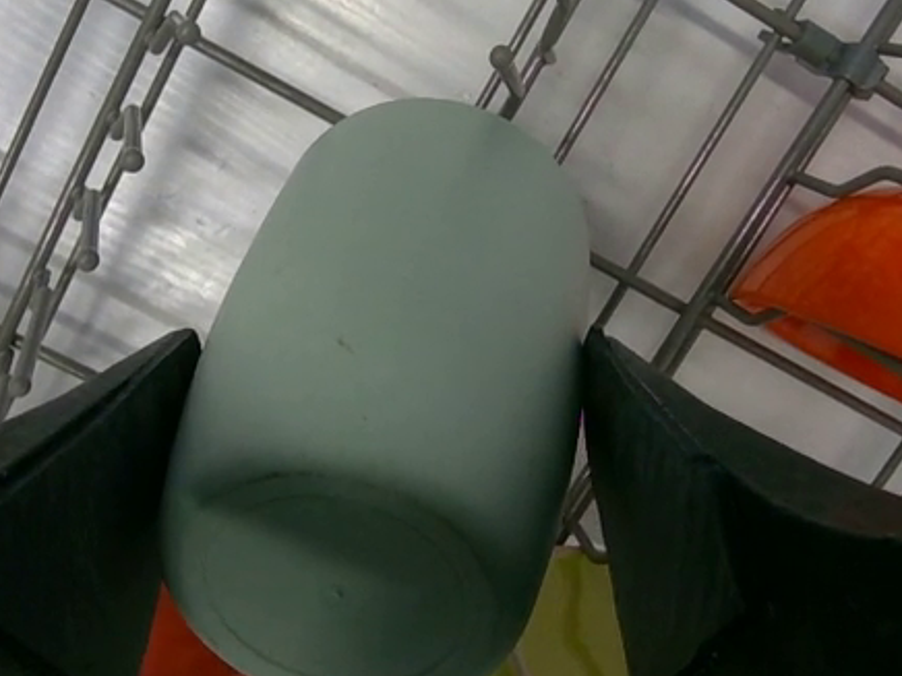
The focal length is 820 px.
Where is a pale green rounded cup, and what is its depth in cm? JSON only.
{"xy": [375, 443], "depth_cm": 10.3}
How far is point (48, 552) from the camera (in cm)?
8.9
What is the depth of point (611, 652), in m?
0.21
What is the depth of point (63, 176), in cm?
27.2
